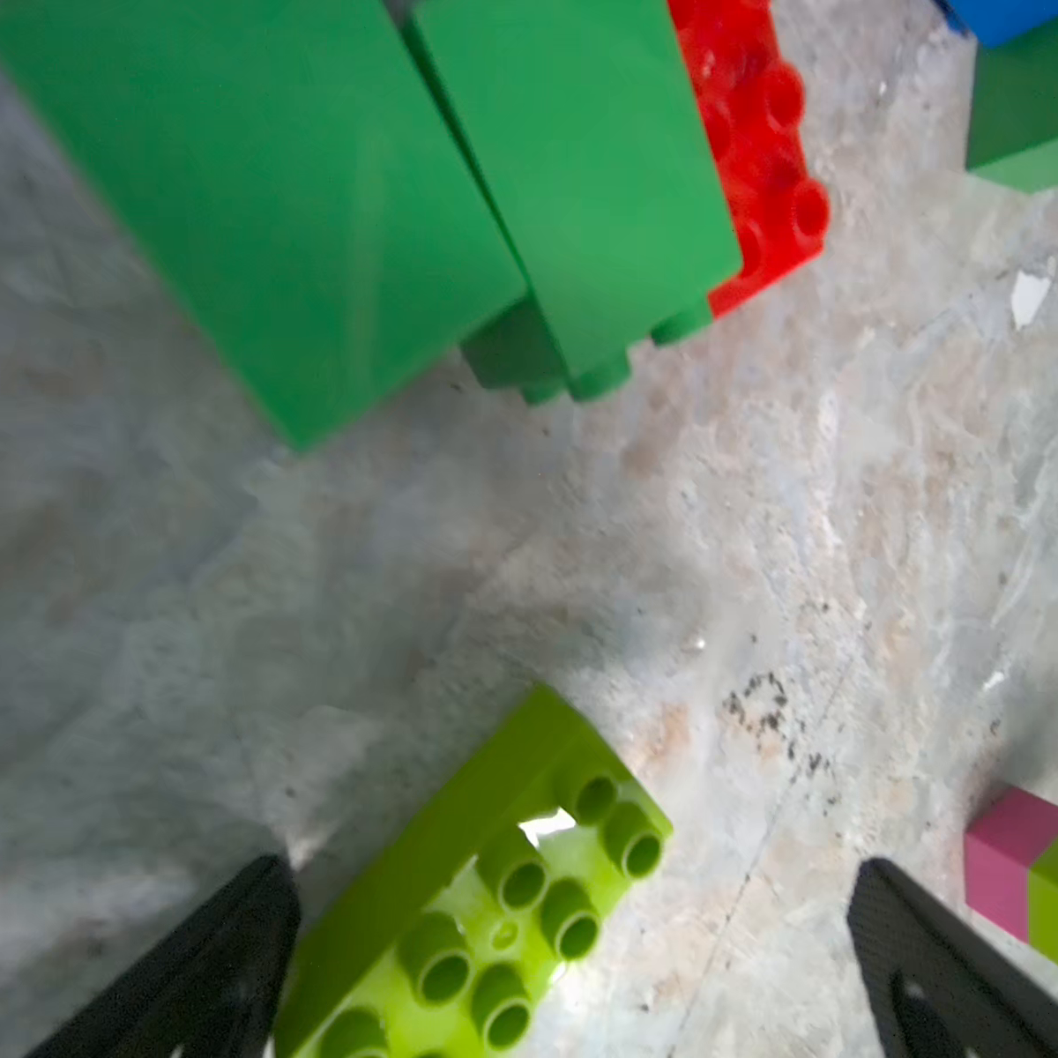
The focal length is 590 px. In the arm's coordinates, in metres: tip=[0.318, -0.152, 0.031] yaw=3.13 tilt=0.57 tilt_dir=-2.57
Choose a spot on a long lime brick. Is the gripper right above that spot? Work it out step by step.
Long lime brick: pixel (495, 899)
Where the gripper would land: (559, 859)
Gap right in the image ≈ -0.012 m
Gap up in the image ≈ -0.001 m
Image right, in the arm's axes = (cos(yaw), sin(yaw)) = (cos(3.13), sin(3.13)) = (-1.000, 0.012)
Image up, in the arm's axes = (-sin(yaw), cos(yaw)) = (-0.012, -1.000)
Move = gap right × image right + gap up × image up = -0.012 × (-1.000, 0.012) + (-0.001) × (-0.012, -1.000) = (0.012, 0.001) m
Target = tip + move = (0.318, -0.152) + (0.012, 0.001) = (0.330, -0.151) m
Distance to move = √(0.012² + 0.001²) = 0.012 m
Lined up (within 0.02 m)? 0.012 < 0.02, so yes
